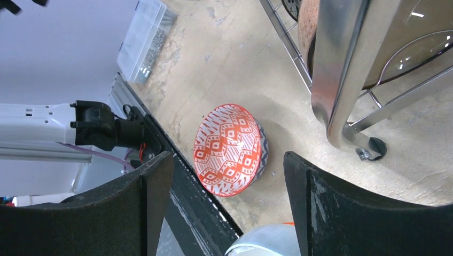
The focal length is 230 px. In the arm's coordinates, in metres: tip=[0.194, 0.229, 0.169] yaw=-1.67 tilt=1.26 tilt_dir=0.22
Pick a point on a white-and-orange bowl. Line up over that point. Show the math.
White-and-orange bowl: pixel (230, 145)
Spot straight below the gripper: (327, 168)
Error right in the picture ≈ -0.134 m
Error up in the picture ≈ 0.040 m
Picture right, in the arm's axes = (cos(yaw), sin(yaw)) = (cos(-1.67), sin(-1.67)) = (-0.099, -0.995)
Picture up, in the arm's axes = (-sin(yaw), cos(yaw)) = (0.995, -0.099)
Move = error right × picture right + error up × picture up = -0.134 × (-0.099, -0.995) + 0.040 × (0.995, -0.099) = (0.053, 0.129) m
Goal = tip + move = (0.194, 0.229) + (0.053, 0.129) = (0.247, 0.358) m
Length of the move = √(0.053² + 0.129²) = 0.139 m
Lined up before moving (within 0.02 m)? 0.139 ≥ 0.02, so no
